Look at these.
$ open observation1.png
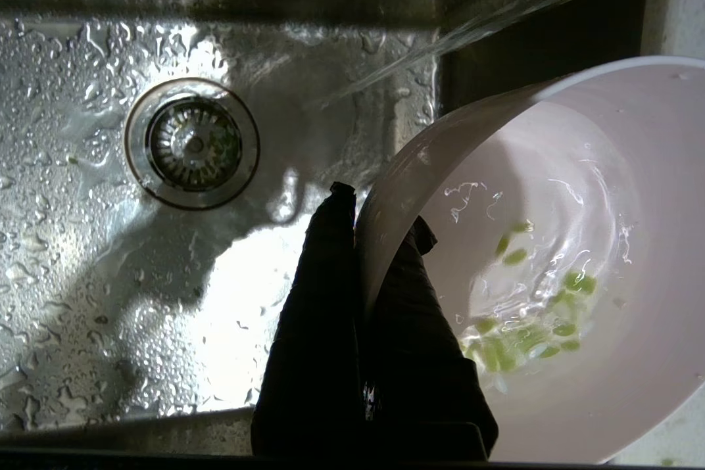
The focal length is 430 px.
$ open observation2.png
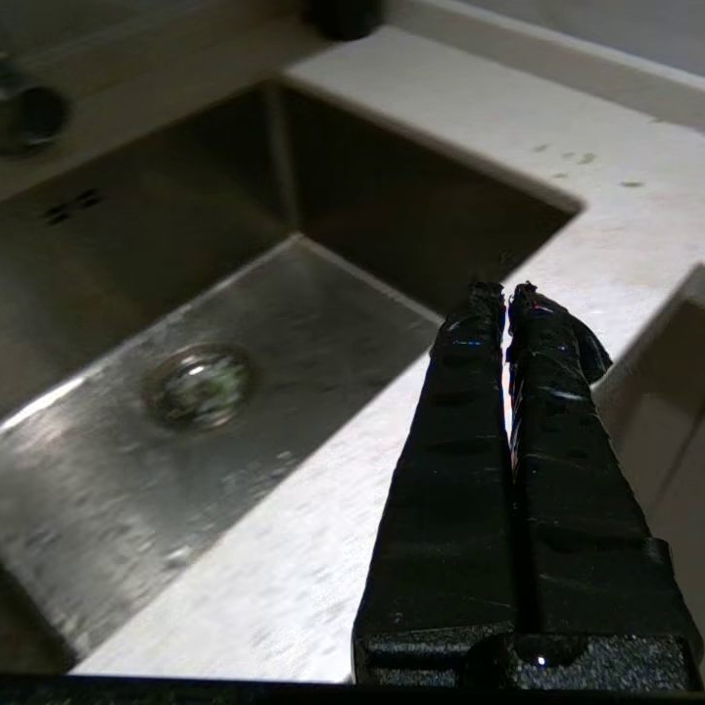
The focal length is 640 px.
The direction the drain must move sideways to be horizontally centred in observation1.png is right.
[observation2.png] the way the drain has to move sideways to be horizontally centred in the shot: right.
